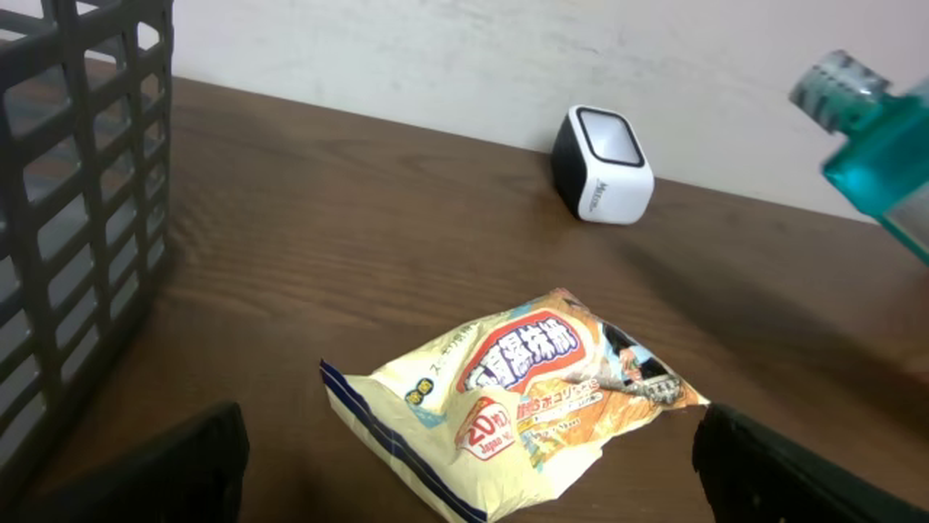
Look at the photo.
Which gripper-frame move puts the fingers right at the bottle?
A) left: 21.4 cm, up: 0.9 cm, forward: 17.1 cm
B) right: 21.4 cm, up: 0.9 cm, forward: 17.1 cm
B)
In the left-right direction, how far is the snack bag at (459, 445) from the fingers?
left: 0.3 cm
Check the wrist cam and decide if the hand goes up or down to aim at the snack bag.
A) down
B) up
A)
